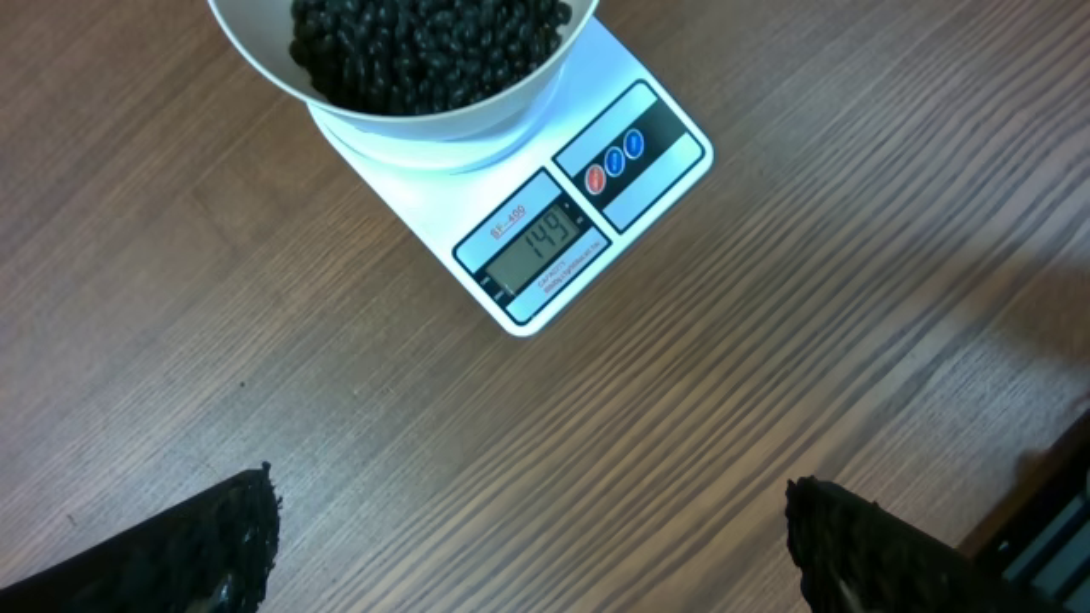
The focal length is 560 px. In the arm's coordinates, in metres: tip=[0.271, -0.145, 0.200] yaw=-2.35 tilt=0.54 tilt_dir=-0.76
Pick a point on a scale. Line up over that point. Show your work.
Scale: at (562, 230)
Spot straight below the gripper: (548, 402)
Gap right in the image ~ 0.006 m
Gap up in the image ~ 0.092 m
Image right, in the arm's axes = (cos(yaw), sin(yaw)) = (cos(-2.35), sin(-2.35)) = (-0.703, -0.711)
Image up, in the arm's axes = (-sin(yaw), cos(yaw)) = (0.711, -0.703)
Move = gap right * image right + gap up * image up = 0.006 * (-0.703, -0.711) + 0.092 * (0.711, -0.703) = (0.061, -0.069) m
Target = tip + move = (0.271, -0.145) + (0.061, -0.069) = (0.332, -0.214) m
Distance to move = sqrt(0.061**2 + (-0.069)**2) = 0.092 m
Lined up already (within 0.02 m)? 0.092 >= 0.02, so no
